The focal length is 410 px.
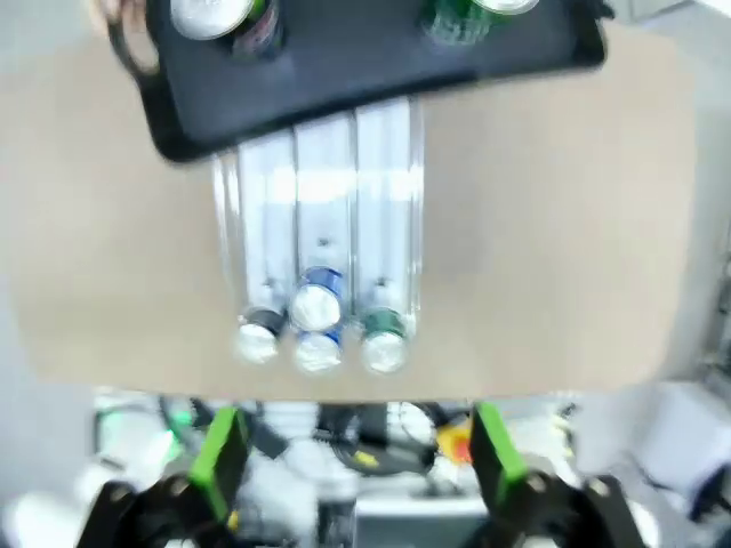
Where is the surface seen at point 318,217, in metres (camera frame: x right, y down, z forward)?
(-0.062, -0.086, 0.530)

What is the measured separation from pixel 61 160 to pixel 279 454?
68.9 cm

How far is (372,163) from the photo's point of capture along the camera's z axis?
510 mm

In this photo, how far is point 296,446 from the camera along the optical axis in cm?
81.6

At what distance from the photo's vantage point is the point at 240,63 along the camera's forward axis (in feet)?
1.392

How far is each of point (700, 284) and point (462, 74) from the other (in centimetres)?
179.8

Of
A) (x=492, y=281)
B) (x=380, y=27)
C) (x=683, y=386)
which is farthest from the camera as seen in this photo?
(x=683, y=386)

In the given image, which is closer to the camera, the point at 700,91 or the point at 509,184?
the point at 509,184

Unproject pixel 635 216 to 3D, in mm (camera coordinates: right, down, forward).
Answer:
(410, -103, 538)

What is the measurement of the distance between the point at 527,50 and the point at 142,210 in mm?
557

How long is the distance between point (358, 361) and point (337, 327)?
161mm

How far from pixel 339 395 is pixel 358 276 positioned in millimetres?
193

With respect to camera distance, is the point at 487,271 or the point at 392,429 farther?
the point at 392,429

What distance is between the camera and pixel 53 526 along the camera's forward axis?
43.4cm

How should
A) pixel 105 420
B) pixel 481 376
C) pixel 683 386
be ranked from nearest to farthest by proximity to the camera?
pixel 481 376 < pixel 105 420 < pixel 683 386

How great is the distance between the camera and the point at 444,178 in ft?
1.717

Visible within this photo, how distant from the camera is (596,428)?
171.2 centimetres

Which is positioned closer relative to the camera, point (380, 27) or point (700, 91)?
point (380, 27)

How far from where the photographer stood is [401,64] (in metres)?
0.434

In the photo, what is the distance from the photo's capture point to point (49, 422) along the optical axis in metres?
1.628

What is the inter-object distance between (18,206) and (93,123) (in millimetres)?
216

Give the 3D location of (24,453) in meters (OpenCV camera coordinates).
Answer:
(-2.018, 1.003, 1.705)

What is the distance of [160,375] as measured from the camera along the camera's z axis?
0.606m
